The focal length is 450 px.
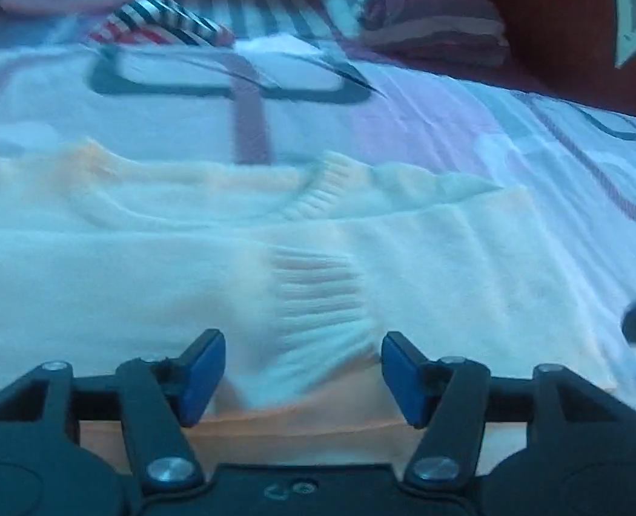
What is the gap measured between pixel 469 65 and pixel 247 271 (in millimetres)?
1335

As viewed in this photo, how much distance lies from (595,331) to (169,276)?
237mm

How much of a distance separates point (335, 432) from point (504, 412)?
8.4 centimetres

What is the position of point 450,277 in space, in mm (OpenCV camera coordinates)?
(69, 11, 230)

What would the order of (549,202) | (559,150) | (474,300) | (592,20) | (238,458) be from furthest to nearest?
(592,20) → (559,150) → (549,202) → (474,300) → (238,458)

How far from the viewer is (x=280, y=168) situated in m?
0.28

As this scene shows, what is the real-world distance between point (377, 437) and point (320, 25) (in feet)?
4.66

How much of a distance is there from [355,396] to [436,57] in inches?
51.71

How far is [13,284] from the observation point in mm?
173

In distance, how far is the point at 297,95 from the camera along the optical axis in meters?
0.36

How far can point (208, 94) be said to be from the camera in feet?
1.10

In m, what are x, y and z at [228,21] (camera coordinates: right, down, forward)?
(-0.274, -0.729, 1.242)

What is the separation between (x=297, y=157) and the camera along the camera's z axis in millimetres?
298

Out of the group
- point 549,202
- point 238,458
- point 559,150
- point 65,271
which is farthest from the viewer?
point 559,150

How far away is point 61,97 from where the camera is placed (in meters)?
0.30

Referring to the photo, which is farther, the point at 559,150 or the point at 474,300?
the point at 559,150

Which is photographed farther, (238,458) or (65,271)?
(65,271)

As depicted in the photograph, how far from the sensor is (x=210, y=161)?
0.28 meters

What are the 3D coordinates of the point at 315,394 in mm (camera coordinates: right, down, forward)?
(-1, 52, 167)

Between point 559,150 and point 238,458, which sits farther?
point 559,150

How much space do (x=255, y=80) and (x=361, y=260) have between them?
21.7 cm

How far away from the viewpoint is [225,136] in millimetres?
300

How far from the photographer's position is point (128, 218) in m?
0.22
